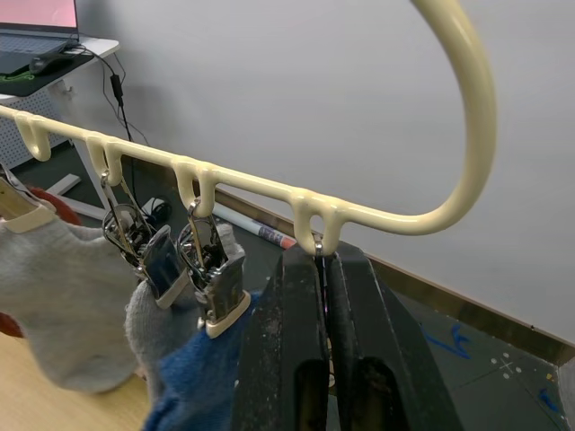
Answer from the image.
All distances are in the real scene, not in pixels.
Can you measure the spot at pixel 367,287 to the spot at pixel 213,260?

My estimate is 5.9cm.

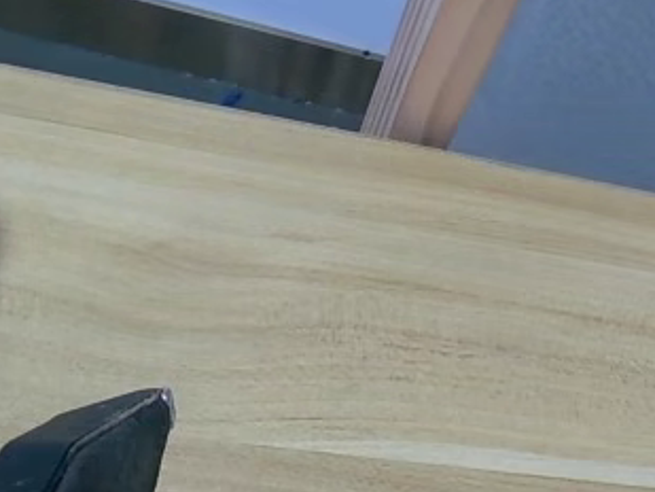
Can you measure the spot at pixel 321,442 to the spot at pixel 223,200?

My estimate is 7.7cm.

